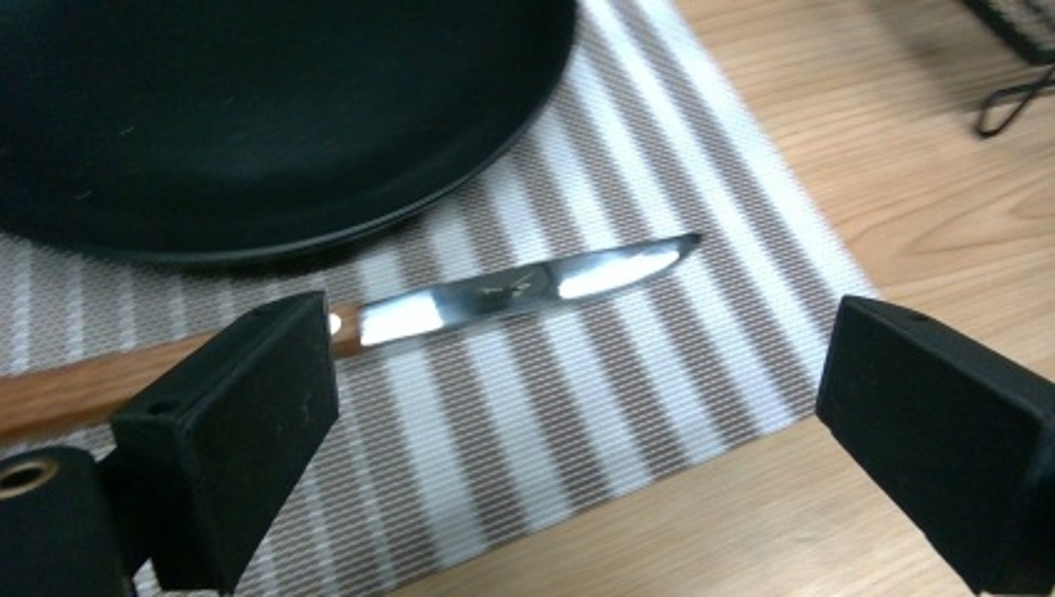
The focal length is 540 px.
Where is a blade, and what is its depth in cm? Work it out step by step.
Location: (526, 289)
Edges: (362, 323), (686, 255)
Size in pixels = √((686 - 362)² + (323 - 255)²) = 331 px
Actual size ≈ 9.9 cm
Distance from the camera = focal length × actual size / size in pixels = 540 × 9.9 / 331 = 16.2 cm
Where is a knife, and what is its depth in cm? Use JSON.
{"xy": [60, 399], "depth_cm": 12.6}
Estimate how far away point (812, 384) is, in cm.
15.5
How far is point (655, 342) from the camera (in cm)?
15.8
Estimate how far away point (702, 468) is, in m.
0.143
